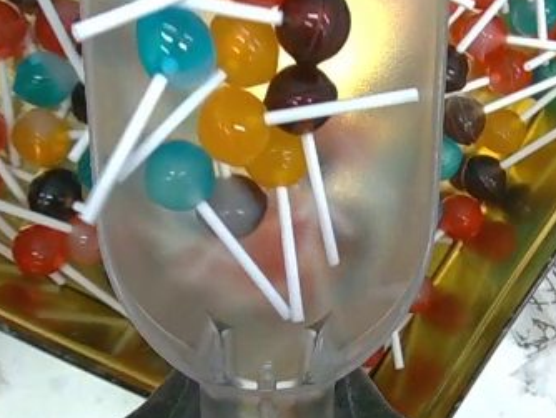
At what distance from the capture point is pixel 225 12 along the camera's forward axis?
0.12 metres

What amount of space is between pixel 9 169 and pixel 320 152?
98 mm

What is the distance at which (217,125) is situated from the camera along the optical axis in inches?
4.71

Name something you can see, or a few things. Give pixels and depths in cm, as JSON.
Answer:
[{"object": "scoop", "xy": [267, 353], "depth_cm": 11.7}]

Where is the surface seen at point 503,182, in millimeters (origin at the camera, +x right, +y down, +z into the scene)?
(71, -8, 204)

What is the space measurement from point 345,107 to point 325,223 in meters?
0.02

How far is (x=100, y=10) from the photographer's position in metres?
0.11

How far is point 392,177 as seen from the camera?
0.12 meters

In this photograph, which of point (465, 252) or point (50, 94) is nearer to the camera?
point (50, 94)

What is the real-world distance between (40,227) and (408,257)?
104 mm

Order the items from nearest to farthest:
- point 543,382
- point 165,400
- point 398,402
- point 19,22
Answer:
point 165,400, point 19,22, point 398,402, point 543,382

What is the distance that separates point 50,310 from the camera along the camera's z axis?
175mm

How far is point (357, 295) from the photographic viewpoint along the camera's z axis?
0.12 meters

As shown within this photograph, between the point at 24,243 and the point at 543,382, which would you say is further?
the point at 543,382

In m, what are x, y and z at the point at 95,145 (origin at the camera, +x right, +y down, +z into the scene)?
(-0.031, -0.011, 0.116)

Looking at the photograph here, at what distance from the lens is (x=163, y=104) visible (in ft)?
0.39

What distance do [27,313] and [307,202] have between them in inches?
3.34

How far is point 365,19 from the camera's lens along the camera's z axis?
117 mm
